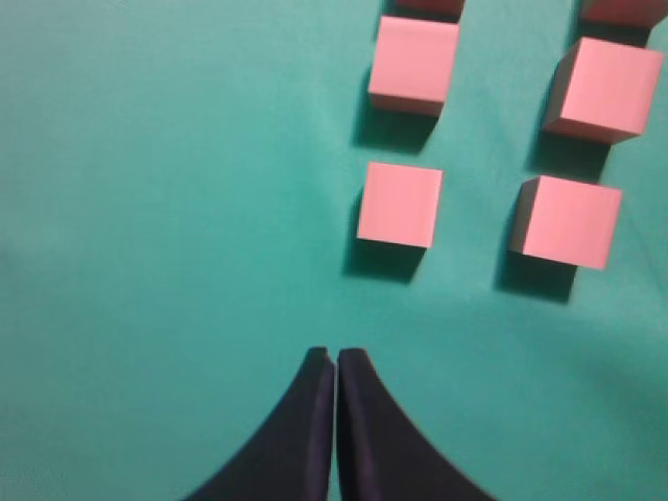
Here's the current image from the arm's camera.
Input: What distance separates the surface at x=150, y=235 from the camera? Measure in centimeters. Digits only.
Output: 24.4
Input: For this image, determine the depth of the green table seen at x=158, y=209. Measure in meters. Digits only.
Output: 0.244
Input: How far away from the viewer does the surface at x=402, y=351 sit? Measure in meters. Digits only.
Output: 0.231
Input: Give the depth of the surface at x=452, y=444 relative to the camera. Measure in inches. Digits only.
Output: 9.0
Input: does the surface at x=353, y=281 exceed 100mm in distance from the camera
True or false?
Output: True
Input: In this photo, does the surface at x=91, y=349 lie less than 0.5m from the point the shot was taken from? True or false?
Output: True
